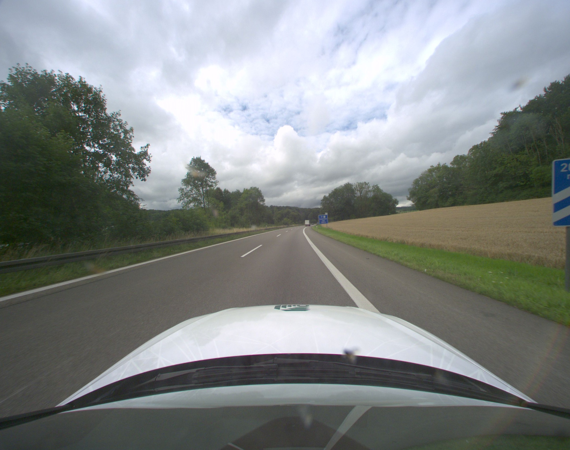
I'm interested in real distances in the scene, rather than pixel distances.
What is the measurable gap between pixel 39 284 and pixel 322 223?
223 feet

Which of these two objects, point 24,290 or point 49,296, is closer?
point 49,296

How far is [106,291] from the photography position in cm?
517

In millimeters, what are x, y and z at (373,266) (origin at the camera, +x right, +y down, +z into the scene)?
(3039, 1503, 7628)

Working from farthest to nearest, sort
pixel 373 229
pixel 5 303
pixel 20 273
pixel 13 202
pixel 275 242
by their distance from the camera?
1. pixel 373 229
2. pixel 275 242
3. pixel 13 202
4. pixel 20 273
5. pixel 5 303

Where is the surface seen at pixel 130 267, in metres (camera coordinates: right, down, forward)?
(-6.05, 1.65, 8.15)

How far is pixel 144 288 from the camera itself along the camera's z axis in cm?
529

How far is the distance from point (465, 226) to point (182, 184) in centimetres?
5430

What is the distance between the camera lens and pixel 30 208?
7976 mm

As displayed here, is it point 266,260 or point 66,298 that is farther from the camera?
point 266,260

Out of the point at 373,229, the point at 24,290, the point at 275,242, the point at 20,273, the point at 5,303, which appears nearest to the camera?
the point at 5,303

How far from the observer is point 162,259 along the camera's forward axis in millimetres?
10142

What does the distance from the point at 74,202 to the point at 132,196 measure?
28.9 ft

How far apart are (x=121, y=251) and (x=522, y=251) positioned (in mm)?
18308

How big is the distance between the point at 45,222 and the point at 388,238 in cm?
2603

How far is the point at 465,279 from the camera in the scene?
5335 mm

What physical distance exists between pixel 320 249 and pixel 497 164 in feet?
276

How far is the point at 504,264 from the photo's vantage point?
26.6 ft

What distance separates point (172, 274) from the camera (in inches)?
267

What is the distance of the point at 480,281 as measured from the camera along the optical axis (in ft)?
16.2

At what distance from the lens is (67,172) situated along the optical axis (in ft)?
31.2

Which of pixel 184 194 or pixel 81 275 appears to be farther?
pixel 184 194

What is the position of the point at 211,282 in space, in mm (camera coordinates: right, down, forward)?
(-2086, 1562, 5723)
